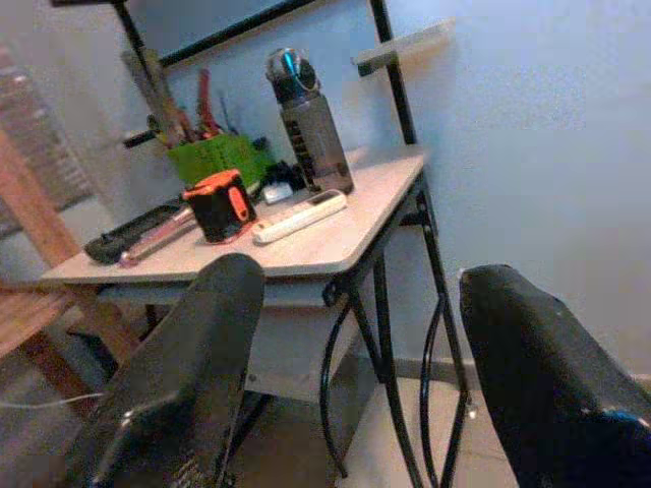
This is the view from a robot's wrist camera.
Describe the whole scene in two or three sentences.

Two dark gripper fingers frame a tilted view of a light-topped desk with a black metal frame, standing against a pale blue wall. On the desk are an orange-and-black tape measure, a long white object, a dark see-through bottle, a green container of tools and some dark items. A wooden piece of furniture is partly visible on the left.

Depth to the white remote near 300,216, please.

57.0 cm

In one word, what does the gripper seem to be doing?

Reaching

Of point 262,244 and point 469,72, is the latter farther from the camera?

yep

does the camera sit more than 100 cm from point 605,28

nope

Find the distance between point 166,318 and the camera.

7.2 cm

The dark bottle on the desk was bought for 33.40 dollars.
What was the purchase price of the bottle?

The bottle was bought for 33.40 dollars.

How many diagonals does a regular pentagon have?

A regular pentagon has five diagonals.

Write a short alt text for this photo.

An open robot gripper faces a desk holding a bottle, a tape measure and a green container of tools.

